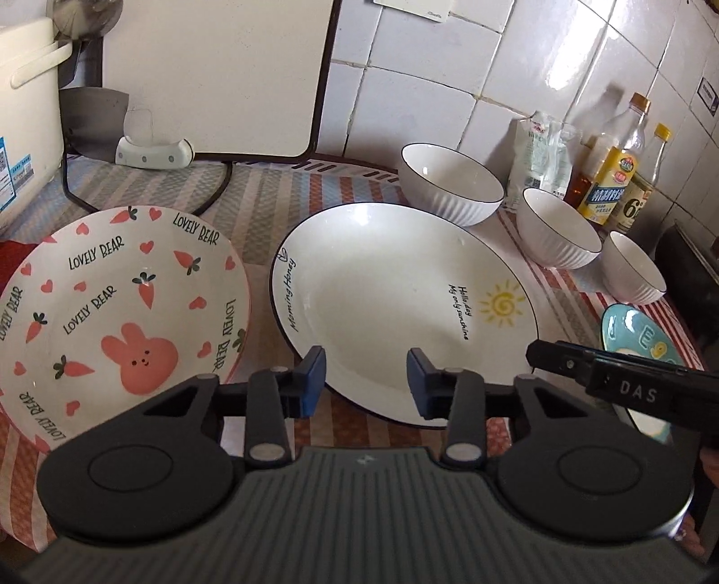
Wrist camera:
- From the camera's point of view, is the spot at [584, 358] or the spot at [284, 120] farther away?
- The spot at [284, 120]
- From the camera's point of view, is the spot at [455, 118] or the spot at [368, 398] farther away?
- The spot at [455, 118]
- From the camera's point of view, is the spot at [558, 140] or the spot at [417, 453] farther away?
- The spot at [558, 140]
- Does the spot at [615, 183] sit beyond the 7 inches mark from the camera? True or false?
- True
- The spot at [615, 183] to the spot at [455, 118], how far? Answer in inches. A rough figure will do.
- Approximately 11 inches
